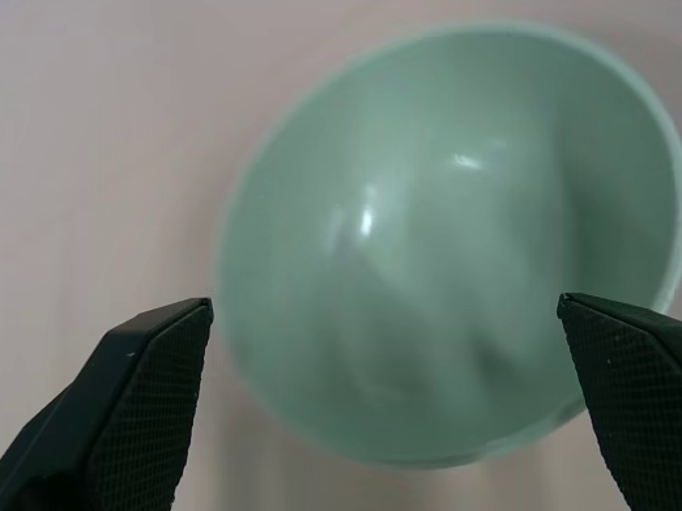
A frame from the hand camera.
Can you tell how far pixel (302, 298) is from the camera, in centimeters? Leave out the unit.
20.2
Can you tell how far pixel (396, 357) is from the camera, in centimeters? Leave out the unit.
18.9
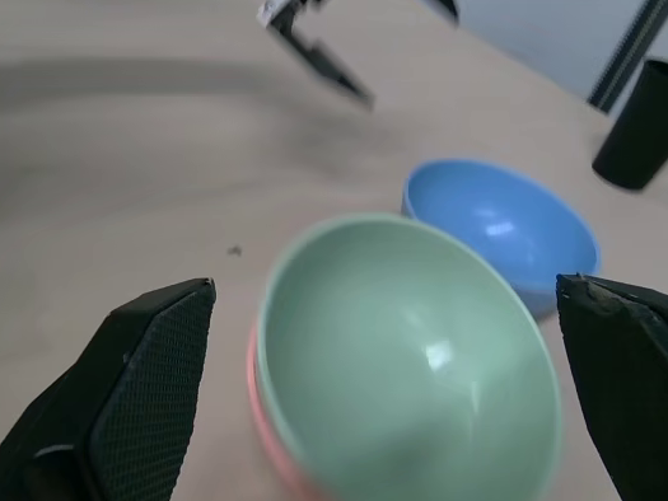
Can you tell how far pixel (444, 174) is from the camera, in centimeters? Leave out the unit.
36.4
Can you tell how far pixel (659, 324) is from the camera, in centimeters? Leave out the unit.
7.1
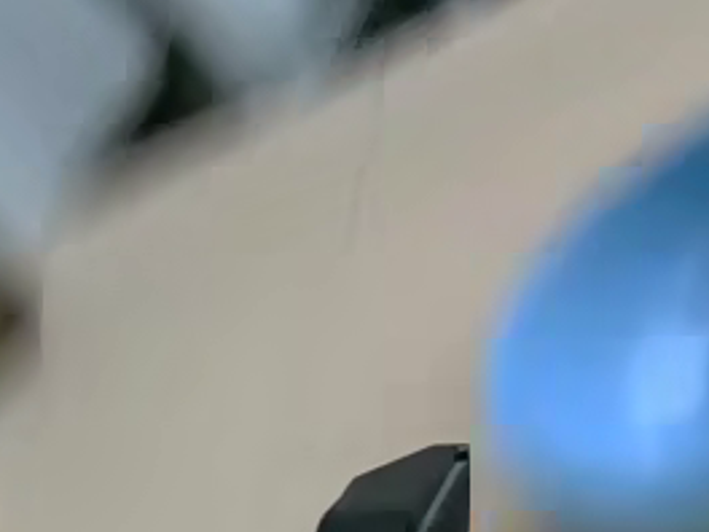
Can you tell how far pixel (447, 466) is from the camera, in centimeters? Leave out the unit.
9.3
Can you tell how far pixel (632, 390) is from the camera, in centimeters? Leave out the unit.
28.5
